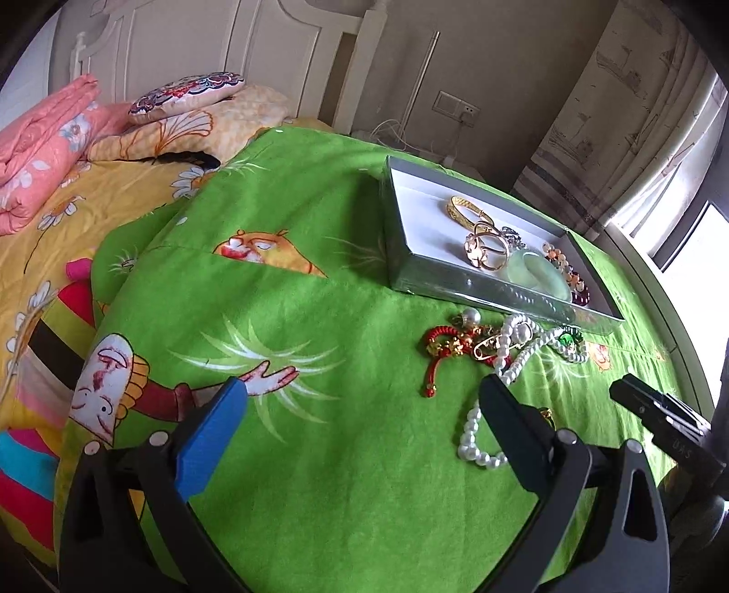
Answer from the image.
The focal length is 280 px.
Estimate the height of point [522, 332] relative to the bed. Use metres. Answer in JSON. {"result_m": 0.019}
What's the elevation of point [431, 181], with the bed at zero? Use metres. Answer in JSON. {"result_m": 0.016}
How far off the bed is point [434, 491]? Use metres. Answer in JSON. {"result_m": 0.000}
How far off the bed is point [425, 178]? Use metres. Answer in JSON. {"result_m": 0.018}
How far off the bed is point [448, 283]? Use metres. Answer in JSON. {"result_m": 0.017}
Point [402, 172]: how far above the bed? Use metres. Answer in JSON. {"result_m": 0.016}
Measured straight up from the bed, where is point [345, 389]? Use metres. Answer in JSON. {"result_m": 0.000}
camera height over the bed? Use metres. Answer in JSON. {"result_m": 0.124}
